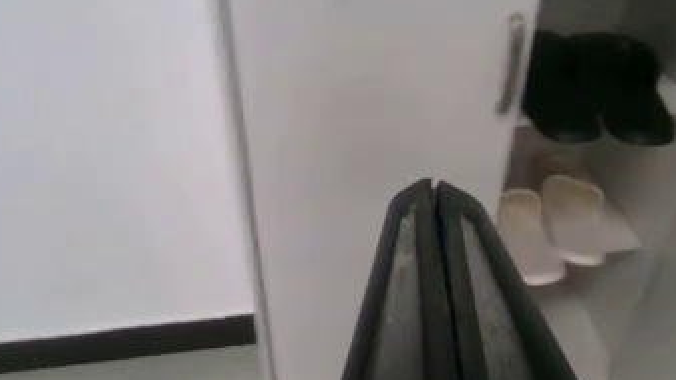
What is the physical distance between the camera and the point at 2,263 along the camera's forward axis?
3.485ft

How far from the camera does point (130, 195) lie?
1011mm

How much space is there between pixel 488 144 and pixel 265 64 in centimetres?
24.0

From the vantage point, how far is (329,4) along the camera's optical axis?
0.539 m

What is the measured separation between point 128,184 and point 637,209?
29.68 inches

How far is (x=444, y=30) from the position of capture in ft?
1.871

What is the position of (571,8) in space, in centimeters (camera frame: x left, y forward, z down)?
(-33.2, 92.1, -25.7)

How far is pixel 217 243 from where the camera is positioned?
3.589 feet

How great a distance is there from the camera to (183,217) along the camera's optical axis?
41.43 inches

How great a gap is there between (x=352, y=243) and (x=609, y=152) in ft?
1.638

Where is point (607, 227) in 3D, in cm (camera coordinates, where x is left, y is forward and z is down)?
(-40.1, 94.5, 5.6)

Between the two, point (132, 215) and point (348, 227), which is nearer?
point (348, 227)

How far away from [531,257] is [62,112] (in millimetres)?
669

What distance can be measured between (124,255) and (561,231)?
2.268 ft

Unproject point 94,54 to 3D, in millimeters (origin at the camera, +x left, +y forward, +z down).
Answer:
(313, 873, -173)

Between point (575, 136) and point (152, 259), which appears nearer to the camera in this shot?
point (575, 136)

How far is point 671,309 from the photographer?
2.831ft

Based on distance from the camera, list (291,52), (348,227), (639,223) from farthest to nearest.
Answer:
(639,223)
(348,227)
(291,52)

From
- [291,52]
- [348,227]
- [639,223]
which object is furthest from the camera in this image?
[639,223]

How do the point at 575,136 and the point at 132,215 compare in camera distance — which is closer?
the point at 575,136

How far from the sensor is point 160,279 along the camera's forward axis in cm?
112.8

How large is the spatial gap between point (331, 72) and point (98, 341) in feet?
2.700

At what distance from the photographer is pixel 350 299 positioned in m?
0.757
